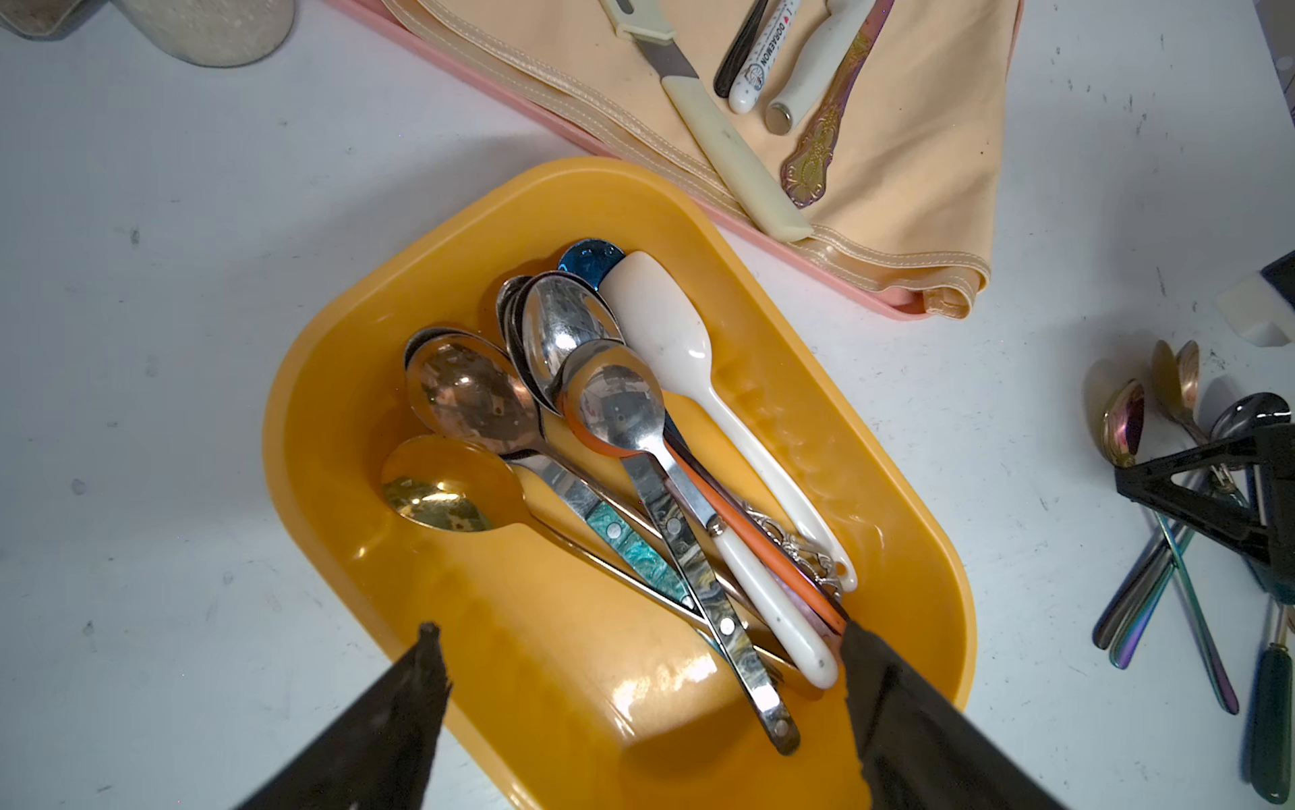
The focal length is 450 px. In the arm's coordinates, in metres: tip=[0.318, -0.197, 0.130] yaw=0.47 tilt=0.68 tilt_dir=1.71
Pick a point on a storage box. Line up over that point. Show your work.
Storage box: at (336, 393)
Spot straight below the gripper: (582, 563)
Offset right in the image ≈ -0.086 m
Offset up in the image ≈ 0.060 m
Image right, in the arm's axes = (cos(yaw), sin(yaw)) = (cos(0.47), sin(0.47)) = (0.892, 0.453)
Image up, in the arm's axes = (-sin(yaw), cos(yaw)) = (-0.453, 0.892)
Move = offset right * image right + offset up * image up = -0.086 * (0.892, 0.453) + 0.060 * (-0.453, 0.892) = (-0.104, 0.015) m
Target = tip + move = (0.318, -0.197) + (-0.104, 0.015) = (0.214, -0.182) m
Length of the move = sqrt((-0.104)^2 + 0.015^2) = 0.105 m
Lined up already (within 0.02 m)? 0.105 >= 0.02, so no
